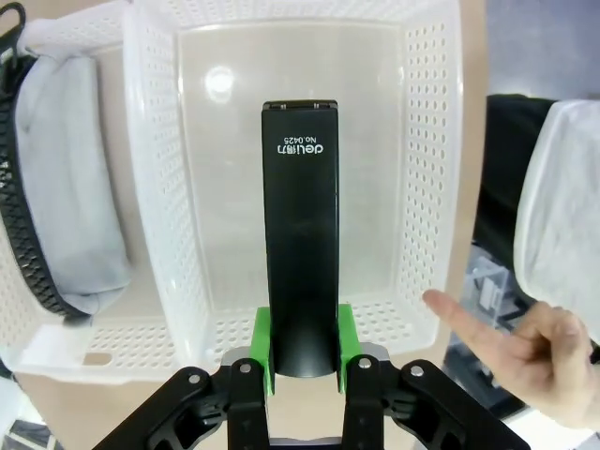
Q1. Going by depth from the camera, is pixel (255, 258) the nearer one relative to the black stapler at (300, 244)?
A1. No.

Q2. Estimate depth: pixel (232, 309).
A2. 31.4 centimetres.

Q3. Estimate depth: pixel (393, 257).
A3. 31.9 centimetres.

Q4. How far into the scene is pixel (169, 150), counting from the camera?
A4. 23.1 centimetres.

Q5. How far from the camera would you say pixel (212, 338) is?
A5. 28.3 centimetres.

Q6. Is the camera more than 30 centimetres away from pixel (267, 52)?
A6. No.

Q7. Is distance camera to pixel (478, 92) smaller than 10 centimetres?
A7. No.

